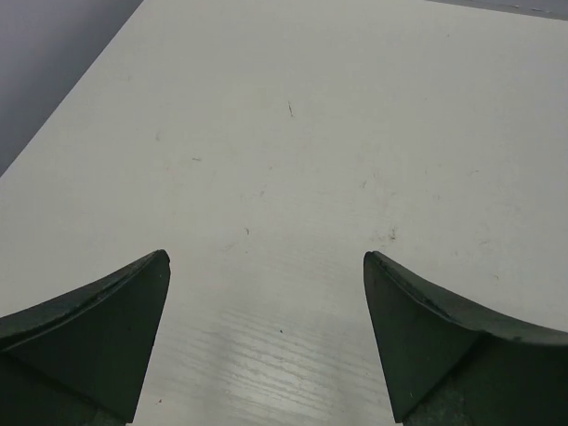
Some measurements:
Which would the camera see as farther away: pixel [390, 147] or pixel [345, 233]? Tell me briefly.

Probably pixel [390, 147].

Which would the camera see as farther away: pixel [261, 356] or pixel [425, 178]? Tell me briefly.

Pixel [425, 178] is the more distant one.

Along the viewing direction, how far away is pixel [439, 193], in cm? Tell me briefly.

Roughly 25.5 centimeters.

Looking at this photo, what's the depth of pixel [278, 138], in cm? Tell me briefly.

The depth is 28.3 centimeters.

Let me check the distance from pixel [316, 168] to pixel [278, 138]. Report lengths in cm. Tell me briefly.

It comes to 4.1 centimeters.

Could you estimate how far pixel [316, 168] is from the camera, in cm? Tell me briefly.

Approximately 26.7 centimeters.

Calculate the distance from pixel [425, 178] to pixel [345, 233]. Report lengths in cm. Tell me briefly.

Best guess: 7.6 centimeters.

